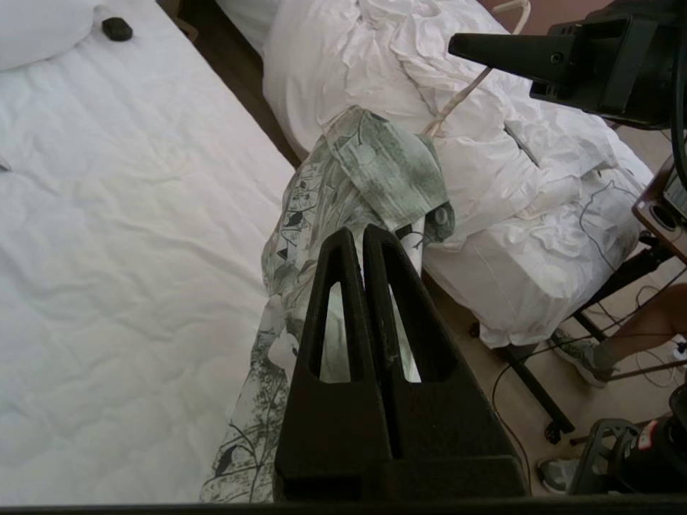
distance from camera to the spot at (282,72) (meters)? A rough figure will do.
From the lens, the spot at (282,72) is about 1.4 m away.
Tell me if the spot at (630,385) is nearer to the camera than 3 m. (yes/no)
Yes.
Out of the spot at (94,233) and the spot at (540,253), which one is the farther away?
Of the spot at (94,233) and the spot at (540,253), the one sitting further away is the spot at (540,253).
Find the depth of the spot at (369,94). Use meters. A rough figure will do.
From the lens, the spot at (369,94) is about 1.3 m away.
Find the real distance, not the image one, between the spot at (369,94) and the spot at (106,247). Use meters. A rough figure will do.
The direct distance between the spot at (369,94) and the spot at (106,247) works out to 0.9 m.
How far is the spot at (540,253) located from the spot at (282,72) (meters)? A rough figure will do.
distance from the spot at (540,253) to the spot at (282,72) is roughly 0.9 m
